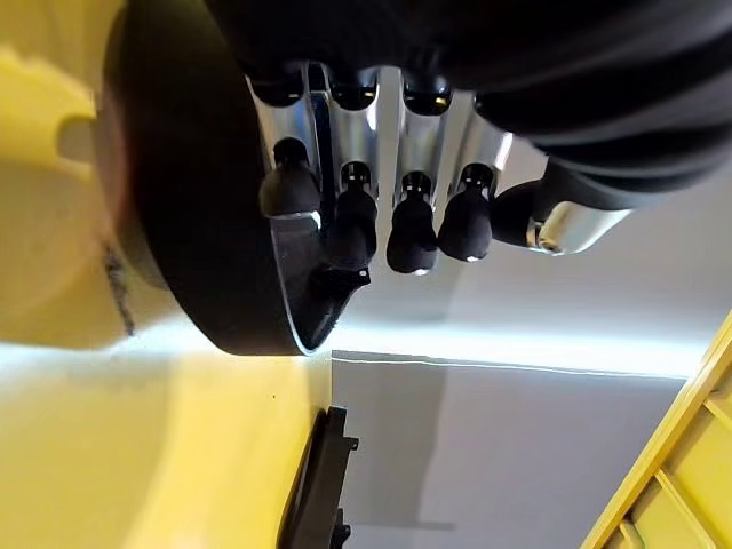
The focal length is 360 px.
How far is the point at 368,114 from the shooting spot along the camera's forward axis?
10.6 cm

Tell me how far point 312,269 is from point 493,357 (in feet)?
2.236

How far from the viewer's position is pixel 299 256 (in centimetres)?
21.6

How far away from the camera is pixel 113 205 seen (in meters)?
0.118

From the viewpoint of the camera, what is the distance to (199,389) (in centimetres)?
18.7

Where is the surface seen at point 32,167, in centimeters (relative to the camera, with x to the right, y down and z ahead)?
(-8.6, -3.2, 9.0)

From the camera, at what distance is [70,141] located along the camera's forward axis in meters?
0.100

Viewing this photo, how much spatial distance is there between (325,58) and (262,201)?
47mm

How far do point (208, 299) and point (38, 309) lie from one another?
0.184 ft

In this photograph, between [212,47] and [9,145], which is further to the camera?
[212,47]

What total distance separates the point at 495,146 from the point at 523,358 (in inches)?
31.01

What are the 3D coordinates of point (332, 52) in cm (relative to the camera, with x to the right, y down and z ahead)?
(-0.8, -4.4, 6.5)

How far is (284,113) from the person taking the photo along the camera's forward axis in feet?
0.316

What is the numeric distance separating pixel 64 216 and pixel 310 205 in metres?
0.068

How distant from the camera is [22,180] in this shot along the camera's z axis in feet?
0.287

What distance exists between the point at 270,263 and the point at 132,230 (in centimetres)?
4.8

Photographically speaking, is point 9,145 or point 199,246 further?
point 199,246

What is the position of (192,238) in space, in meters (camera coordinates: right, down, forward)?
(-0.068, -0.021, 0.134)

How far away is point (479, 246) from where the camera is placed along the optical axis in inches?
4.32

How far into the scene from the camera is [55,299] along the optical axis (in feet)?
0.331

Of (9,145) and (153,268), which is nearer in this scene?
(9,145)
